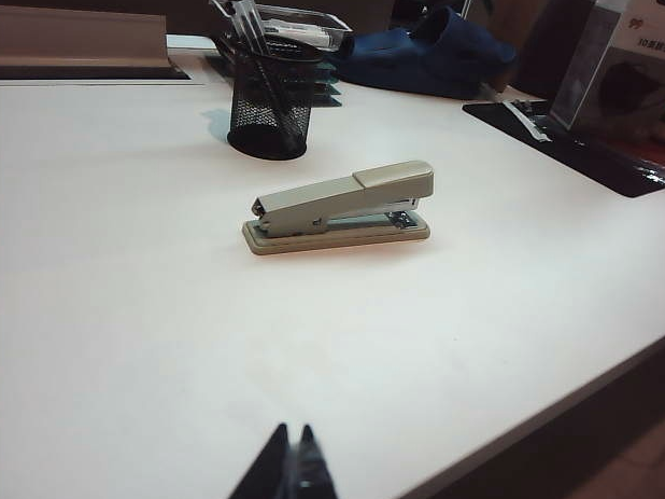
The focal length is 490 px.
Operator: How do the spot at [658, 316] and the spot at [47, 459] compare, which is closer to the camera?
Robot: spot at [47, 459]
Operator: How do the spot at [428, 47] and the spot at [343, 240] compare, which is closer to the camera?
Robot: spot at [343, 240]
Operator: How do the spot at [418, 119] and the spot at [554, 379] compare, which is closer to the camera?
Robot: spot at [554, 379]
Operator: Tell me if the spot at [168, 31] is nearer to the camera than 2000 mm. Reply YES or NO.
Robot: YES
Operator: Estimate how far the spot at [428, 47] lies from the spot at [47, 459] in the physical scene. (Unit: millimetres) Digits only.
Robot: 714
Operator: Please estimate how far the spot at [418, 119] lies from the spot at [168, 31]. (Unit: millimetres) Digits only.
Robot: 383
